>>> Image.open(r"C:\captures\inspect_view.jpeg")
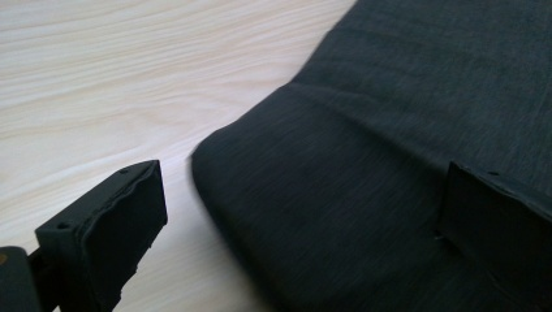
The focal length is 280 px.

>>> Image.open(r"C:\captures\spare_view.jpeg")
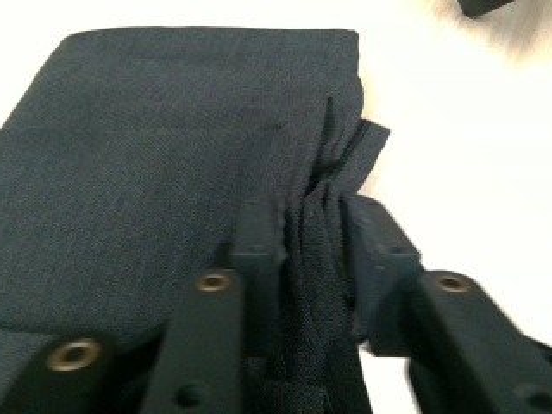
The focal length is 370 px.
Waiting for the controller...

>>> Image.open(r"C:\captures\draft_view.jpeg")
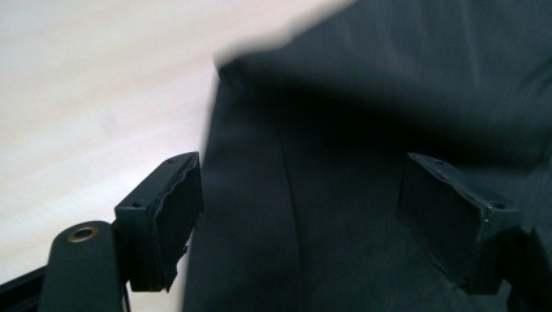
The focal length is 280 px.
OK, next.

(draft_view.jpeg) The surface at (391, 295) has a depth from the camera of 13.2 cm.
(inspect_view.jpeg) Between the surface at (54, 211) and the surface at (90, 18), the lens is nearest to the surface at (54, 211).
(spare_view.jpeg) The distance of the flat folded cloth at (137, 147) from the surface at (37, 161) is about 4.6 cm.
